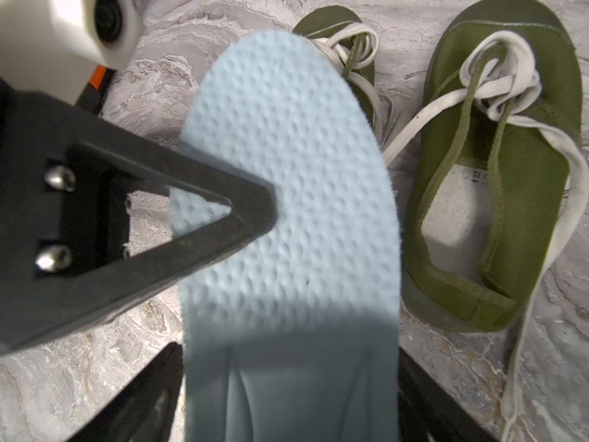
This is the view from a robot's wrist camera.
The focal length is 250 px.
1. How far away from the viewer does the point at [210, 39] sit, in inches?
About 13.4 inches from the camera.
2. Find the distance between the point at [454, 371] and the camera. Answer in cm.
Somewhere near 18.4 centimetres.
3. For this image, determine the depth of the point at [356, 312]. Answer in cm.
Approximately 8.0 centimetres.
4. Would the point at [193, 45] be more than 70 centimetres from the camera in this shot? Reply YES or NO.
NO
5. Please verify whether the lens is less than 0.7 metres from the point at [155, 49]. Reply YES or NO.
YES
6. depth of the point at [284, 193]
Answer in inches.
Approximately 3.4 inches.
